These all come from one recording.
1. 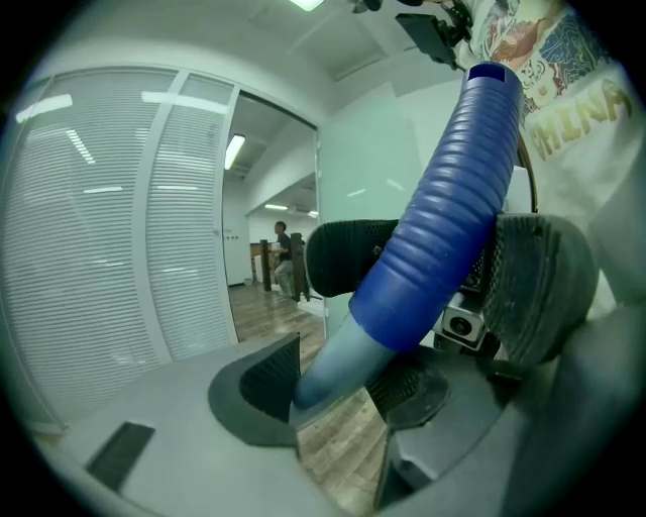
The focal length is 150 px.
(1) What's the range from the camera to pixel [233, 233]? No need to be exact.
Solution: around 4.2 m
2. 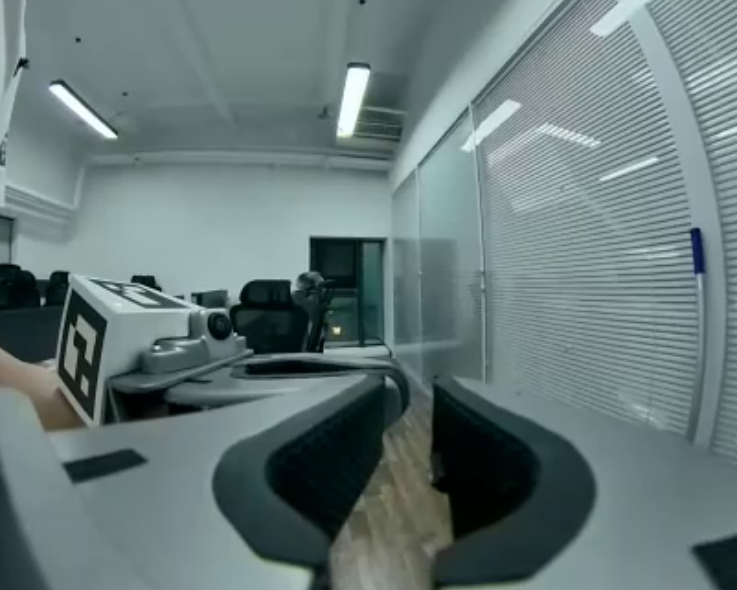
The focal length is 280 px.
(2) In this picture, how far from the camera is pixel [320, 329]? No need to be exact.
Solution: around 2.2 m
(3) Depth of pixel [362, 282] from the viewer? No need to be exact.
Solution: around 4.6 m
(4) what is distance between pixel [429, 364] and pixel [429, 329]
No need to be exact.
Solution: around 0.4 m
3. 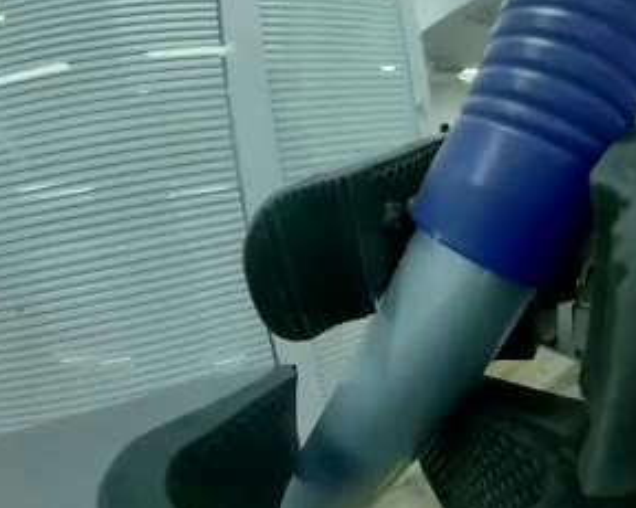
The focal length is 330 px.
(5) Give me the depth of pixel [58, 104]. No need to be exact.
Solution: around 0.6 m
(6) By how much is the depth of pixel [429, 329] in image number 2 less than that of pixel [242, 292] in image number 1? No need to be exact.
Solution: 1.1 m
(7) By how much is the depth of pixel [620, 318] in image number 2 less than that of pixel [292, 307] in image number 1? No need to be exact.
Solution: 1.9 m
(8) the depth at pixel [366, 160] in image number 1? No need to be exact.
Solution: around 1.1 m
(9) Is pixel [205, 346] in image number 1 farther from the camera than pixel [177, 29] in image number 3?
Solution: yes
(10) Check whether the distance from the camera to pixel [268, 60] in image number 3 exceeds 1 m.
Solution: no
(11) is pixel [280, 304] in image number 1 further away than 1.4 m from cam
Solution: yes
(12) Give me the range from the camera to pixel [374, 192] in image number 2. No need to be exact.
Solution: around 4.2 m
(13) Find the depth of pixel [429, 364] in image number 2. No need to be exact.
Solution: around 2.7 m
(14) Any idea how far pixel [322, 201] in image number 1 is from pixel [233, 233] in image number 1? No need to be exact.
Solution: around 3.9 m
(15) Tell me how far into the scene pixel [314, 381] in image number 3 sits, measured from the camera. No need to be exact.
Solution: around 0.9 m
